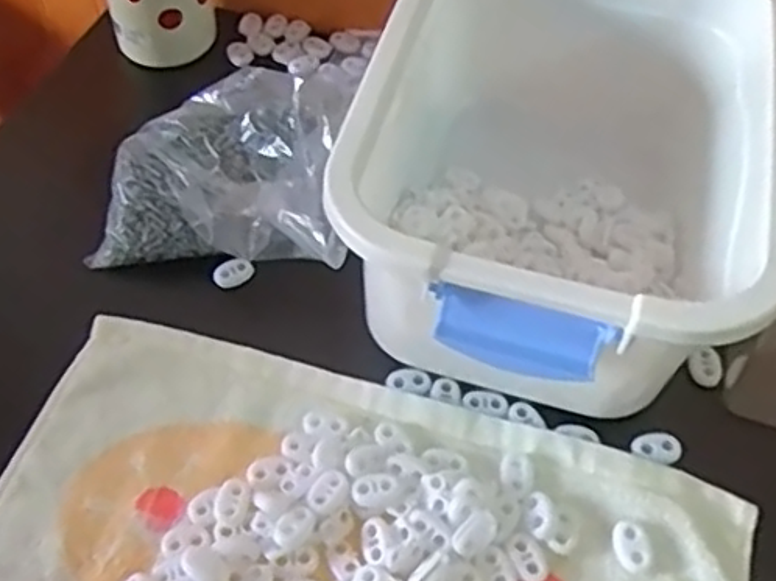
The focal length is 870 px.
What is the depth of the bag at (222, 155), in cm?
48.6
